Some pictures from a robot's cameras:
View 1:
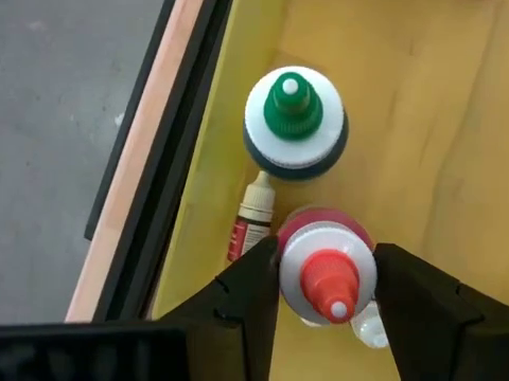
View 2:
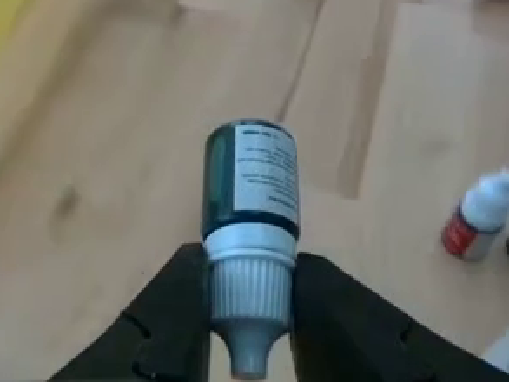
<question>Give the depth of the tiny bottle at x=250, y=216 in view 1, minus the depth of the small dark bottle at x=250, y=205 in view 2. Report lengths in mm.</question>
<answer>69 millimetres</answer>
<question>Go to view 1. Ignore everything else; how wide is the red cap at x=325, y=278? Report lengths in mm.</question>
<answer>approx. 15 millimetres</answer>
